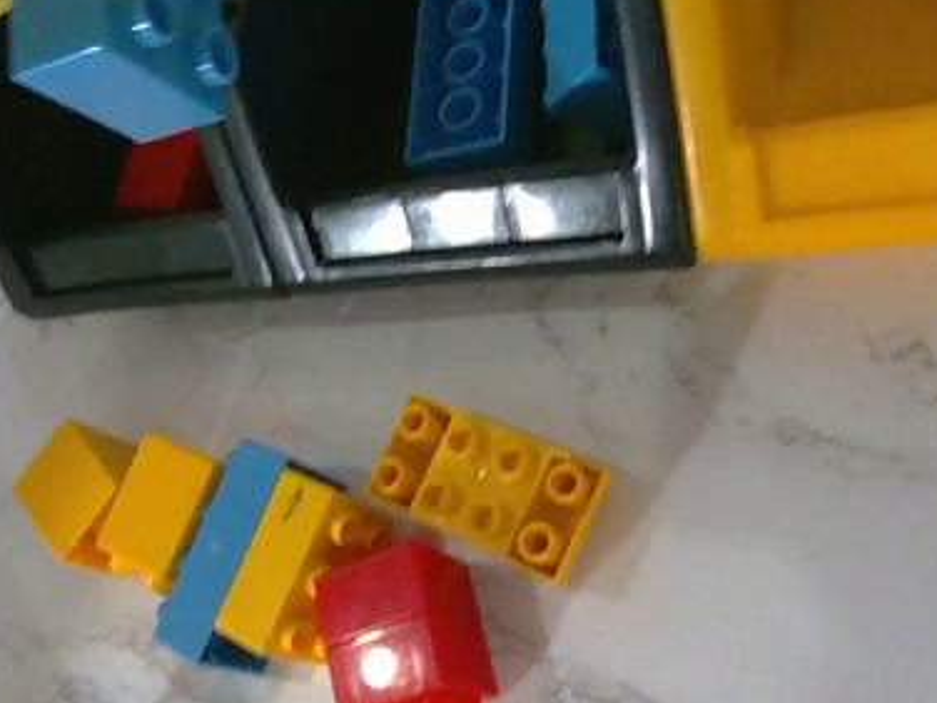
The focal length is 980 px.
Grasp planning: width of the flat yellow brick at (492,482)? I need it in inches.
1.2 inches wide.
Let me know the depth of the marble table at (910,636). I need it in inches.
The marble table at (910,636) sits about 8.5 inches away.
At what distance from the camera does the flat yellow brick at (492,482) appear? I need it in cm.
It's about 25.3 centimetres away.
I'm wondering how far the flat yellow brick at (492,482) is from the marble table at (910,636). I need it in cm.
I'd say 10.3 centimetres.
